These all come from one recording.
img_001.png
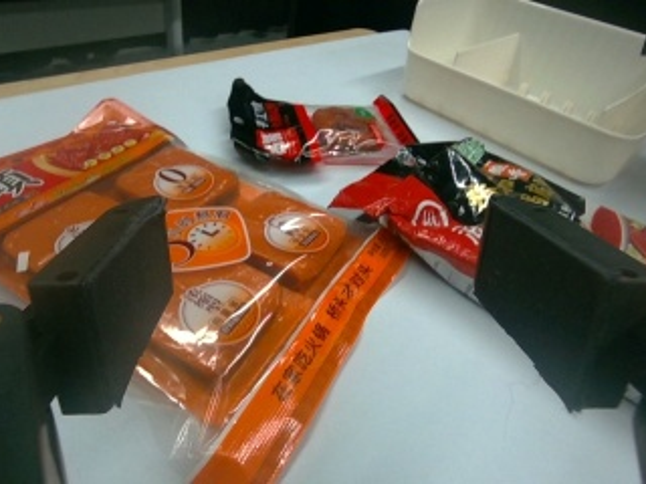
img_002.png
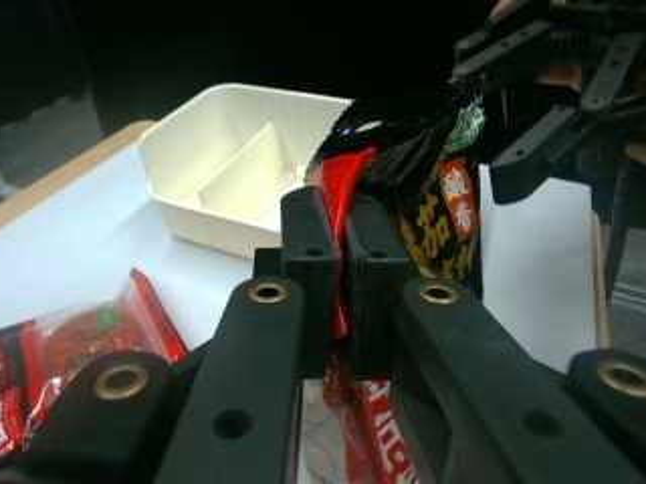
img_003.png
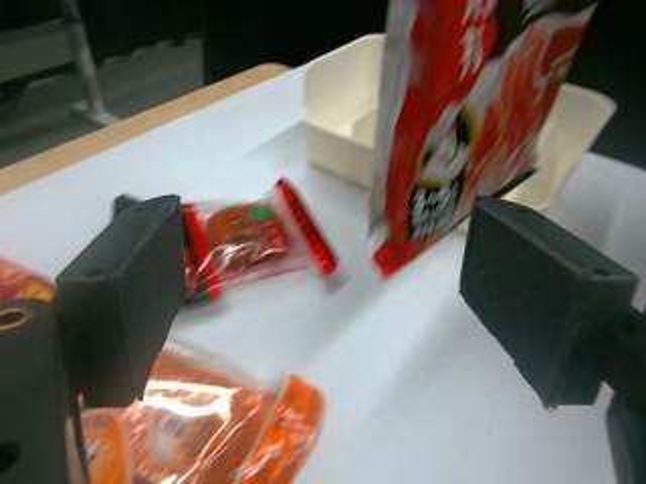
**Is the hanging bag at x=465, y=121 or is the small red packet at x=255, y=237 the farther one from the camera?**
That's the small red packet.

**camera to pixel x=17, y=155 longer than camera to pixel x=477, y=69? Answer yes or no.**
Yes

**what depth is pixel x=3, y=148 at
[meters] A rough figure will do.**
Roughly 1.55 metres from the viewpoint.

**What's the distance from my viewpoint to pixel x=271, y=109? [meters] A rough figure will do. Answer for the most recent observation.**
I'd say 0.52 metres.

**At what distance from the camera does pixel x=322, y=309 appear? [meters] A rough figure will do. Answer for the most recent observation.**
About 0.30 metres from the camera.

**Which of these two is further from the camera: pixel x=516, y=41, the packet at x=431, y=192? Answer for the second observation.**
Pixel x=516, y=41 lies farther out.

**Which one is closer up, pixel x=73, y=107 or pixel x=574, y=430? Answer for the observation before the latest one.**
The closer one is pixel x=574, y=430.

